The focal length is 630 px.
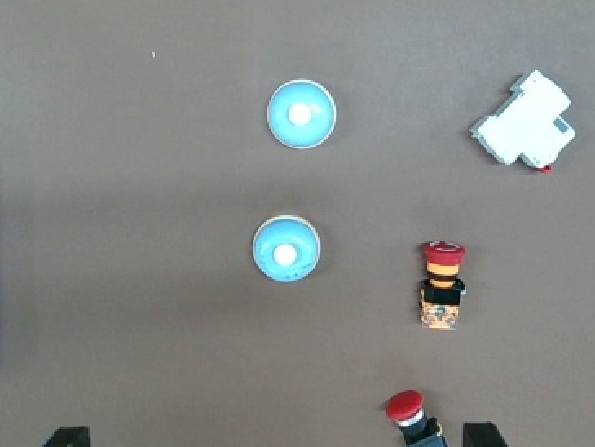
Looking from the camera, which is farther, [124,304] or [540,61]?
[124,304]

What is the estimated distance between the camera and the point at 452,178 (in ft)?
1.94

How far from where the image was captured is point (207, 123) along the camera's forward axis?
59.9 cm

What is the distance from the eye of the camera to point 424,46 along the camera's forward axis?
57.3 cm

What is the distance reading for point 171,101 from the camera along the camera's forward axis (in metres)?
0.60

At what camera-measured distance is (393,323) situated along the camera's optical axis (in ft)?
2.02

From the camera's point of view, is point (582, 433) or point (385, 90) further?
point (582, 433)

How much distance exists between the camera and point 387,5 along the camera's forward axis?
569 mm

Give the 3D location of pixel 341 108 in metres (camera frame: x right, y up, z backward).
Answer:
(0.042, 0.108, -0.588)

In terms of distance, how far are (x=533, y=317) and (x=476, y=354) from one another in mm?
66

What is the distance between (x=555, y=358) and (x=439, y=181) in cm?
20.9

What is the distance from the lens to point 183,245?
620 mm

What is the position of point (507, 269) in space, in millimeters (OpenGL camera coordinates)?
(202, -45, -600)

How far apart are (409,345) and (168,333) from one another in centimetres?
23.9

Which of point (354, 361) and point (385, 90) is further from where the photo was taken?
point (354, 361)

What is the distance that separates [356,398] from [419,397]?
64mm

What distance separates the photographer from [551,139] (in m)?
0.55

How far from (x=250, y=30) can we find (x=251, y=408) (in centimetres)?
37.0

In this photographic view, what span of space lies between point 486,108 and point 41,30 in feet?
1.39

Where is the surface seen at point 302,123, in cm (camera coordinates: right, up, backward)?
(0.5, 8.9, -55.9)

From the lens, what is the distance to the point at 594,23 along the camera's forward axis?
55.8cm
